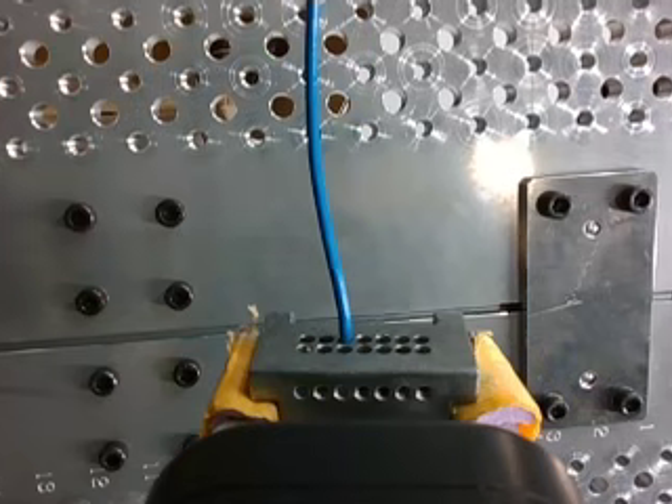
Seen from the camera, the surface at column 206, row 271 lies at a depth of 0.23 metres.
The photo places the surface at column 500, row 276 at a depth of 0.24 metres.
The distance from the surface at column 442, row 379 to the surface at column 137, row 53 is 0.16 metres.
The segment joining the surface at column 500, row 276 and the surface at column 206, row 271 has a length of 0.11 metres.
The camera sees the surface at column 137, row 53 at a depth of 0.22 metres.
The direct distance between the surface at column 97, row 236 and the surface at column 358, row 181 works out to 0.09 metres.
